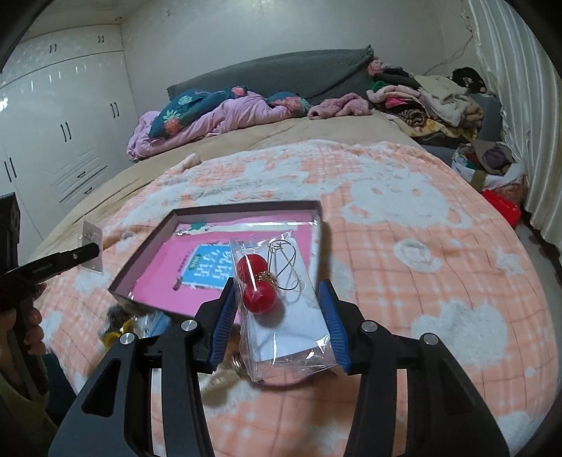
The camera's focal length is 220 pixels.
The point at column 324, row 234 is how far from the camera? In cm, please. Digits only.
33
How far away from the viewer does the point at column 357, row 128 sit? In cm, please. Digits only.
91
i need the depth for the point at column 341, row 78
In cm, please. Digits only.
152
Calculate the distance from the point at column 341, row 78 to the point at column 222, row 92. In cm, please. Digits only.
105
